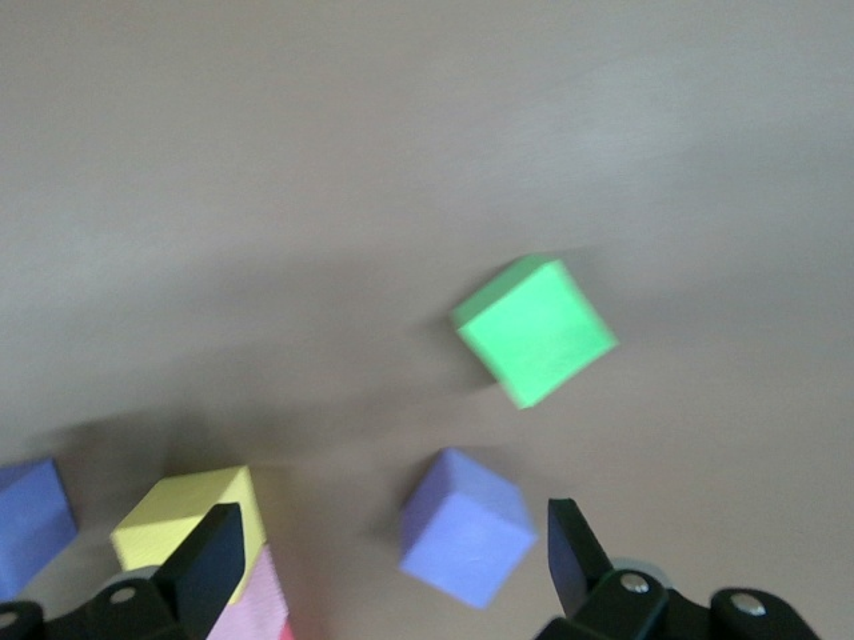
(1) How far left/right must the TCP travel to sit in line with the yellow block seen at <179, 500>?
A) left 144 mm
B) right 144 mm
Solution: A
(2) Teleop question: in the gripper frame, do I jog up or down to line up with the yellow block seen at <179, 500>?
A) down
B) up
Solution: A
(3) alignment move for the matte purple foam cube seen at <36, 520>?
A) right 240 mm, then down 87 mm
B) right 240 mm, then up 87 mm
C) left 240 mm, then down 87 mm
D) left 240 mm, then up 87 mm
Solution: C
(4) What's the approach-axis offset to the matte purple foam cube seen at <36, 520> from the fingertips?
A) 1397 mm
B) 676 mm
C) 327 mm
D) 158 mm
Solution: D
